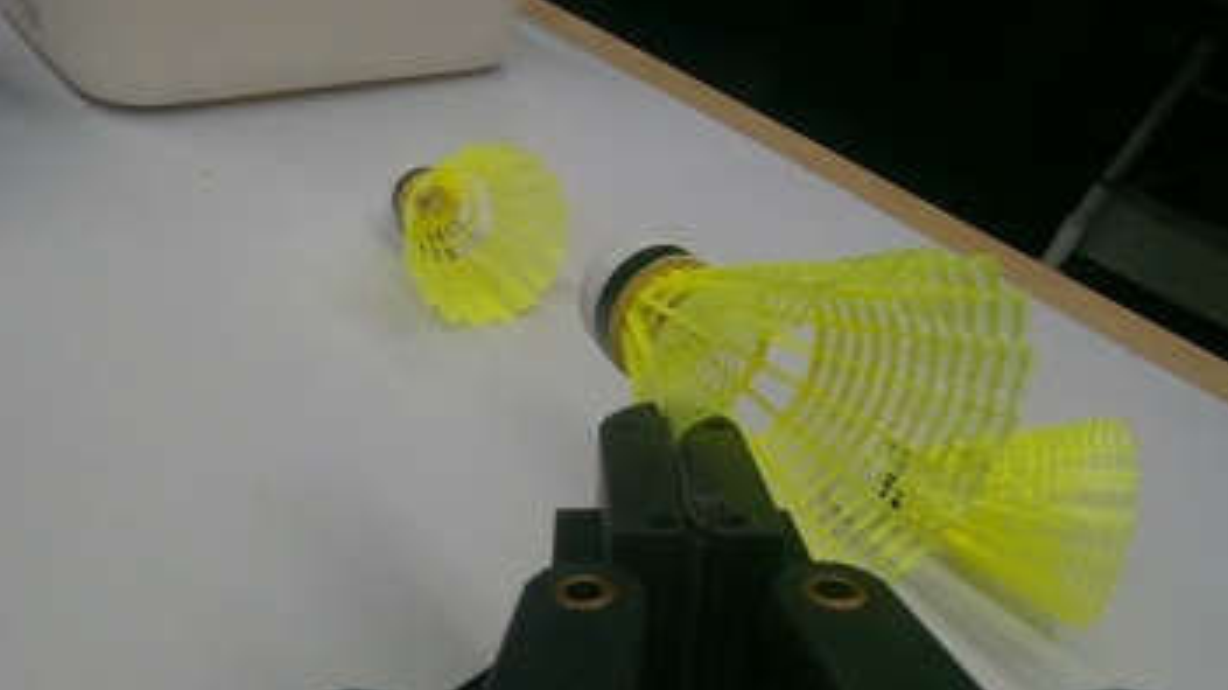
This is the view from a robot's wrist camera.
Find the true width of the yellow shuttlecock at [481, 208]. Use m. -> About 0.060 metres across.
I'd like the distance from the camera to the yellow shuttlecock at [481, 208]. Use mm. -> Roughly 286 millimetres from the viewpoint.
